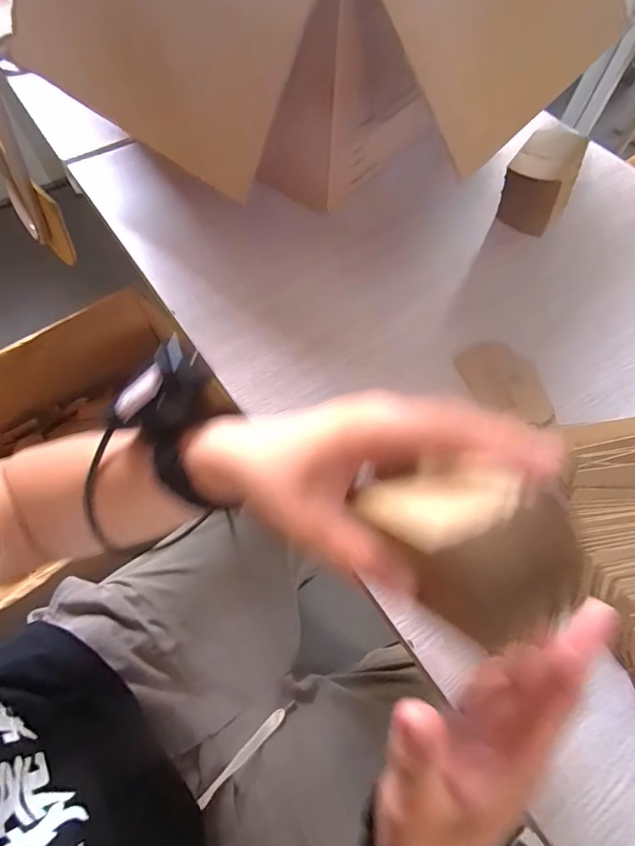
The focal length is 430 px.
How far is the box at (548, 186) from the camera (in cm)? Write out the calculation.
Endpoints: (561, 124), (518, 232)
True size ≈ 13.0 cm
Size in pixels = sqrt((561 - 518)^2 + (232 - 124)^2) = 116 px
Distance from the camera = focal length * true size / size in pixels = 430 * 13.0 / 116 = 48.2 cm
